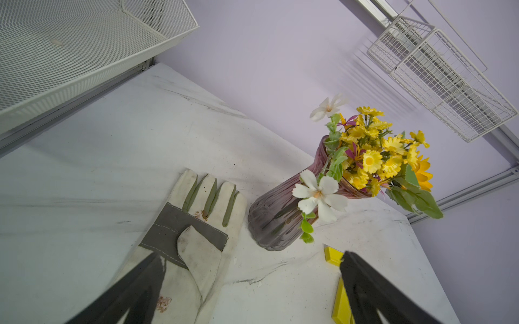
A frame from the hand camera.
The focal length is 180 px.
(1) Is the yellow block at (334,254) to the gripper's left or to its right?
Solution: Right.
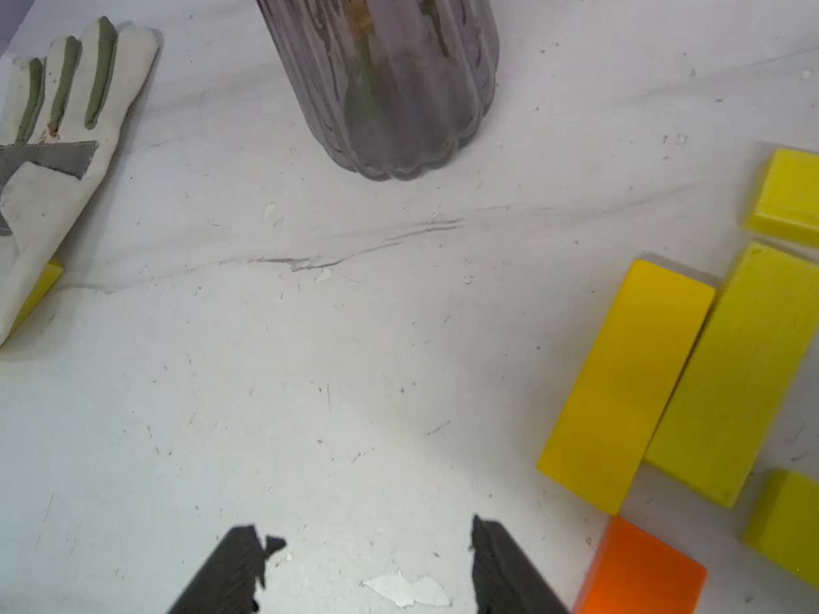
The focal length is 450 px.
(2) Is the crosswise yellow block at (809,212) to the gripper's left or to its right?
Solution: Right.
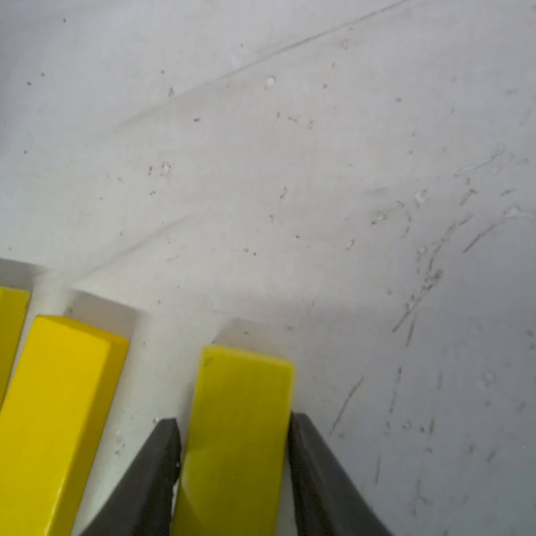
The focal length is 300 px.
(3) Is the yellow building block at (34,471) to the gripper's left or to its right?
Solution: Left.
